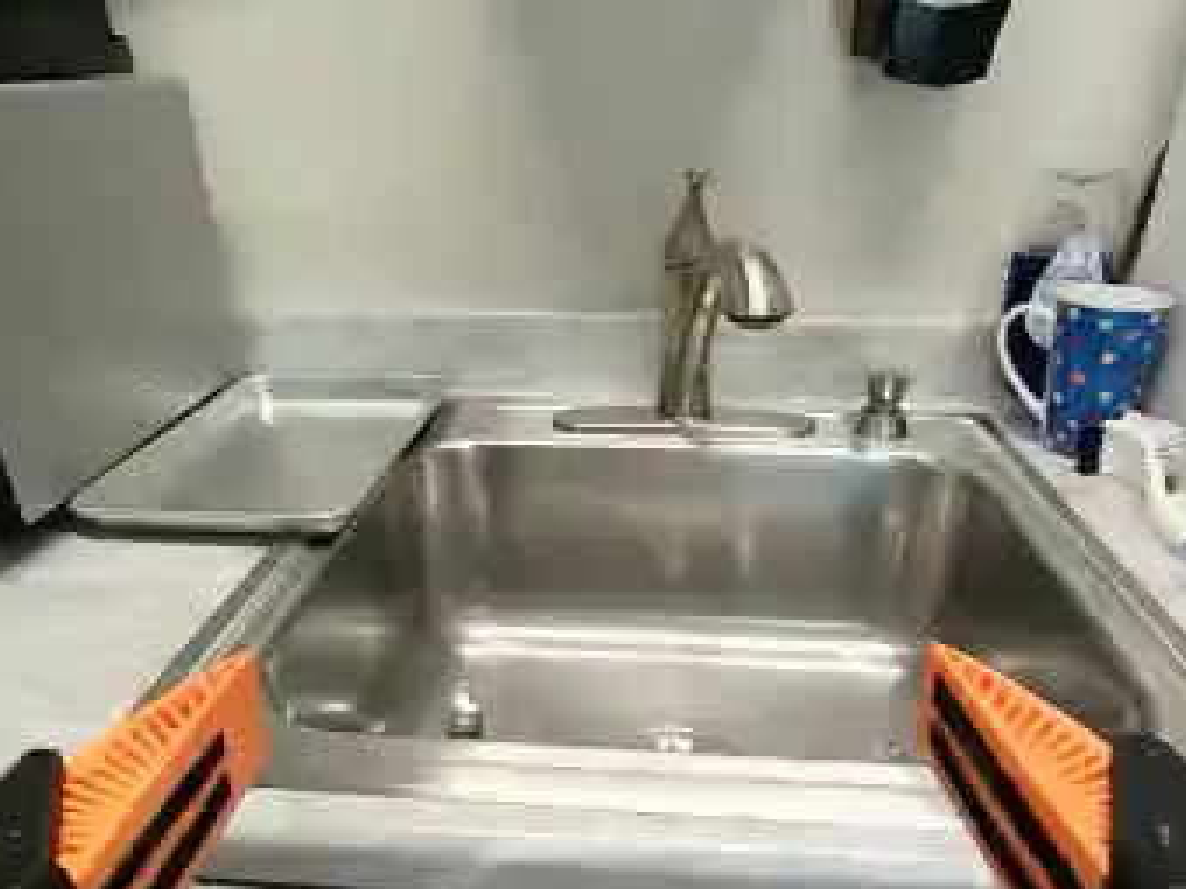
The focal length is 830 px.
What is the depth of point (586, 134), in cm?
77.3
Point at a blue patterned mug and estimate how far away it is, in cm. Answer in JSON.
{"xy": [1107, 327], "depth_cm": 67.5}
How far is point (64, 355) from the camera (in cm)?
60.7
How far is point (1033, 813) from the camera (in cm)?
13.4
